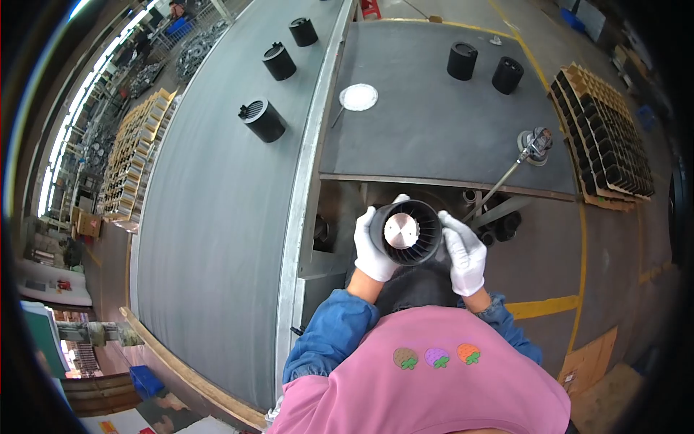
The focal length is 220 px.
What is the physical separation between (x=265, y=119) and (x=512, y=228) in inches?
44.13

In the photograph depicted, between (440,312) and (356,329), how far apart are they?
0.146m

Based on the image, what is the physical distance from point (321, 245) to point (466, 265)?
927 millimetres

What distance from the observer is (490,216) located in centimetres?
83.4

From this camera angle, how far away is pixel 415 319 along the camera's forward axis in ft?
0.936

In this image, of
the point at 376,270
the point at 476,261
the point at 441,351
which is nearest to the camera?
the point at 441,351

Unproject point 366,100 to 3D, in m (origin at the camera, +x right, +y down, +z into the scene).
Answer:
(0.056, -0.334, 0.601)

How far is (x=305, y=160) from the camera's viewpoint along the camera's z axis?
0.541 metres

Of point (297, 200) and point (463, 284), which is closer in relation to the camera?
point (463, 284)

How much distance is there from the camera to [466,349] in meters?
0.201

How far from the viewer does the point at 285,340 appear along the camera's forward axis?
0.451m

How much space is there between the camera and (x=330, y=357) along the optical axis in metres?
0.306

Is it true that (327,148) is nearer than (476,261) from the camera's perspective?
No

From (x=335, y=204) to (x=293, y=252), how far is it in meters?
0.803

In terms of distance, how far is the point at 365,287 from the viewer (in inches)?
14.83

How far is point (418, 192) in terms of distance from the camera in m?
1.279

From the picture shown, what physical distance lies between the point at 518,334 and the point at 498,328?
74 millimetres

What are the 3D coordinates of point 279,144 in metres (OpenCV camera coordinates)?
(-0.193, -0.192, 0.583)

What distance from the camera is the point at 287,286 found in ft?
1.570

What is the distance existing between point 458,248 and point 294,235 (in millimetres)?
356

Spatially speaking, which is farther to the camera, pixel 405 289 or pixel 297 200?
pixel 297 200

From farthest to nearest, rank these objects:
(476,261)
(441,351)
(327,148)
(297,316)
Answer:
(327,148), (297,316), (476,261), (441,351)

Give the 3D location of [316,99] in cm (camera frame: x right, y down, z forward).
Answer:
(-9.1, -33.1, 58.3)
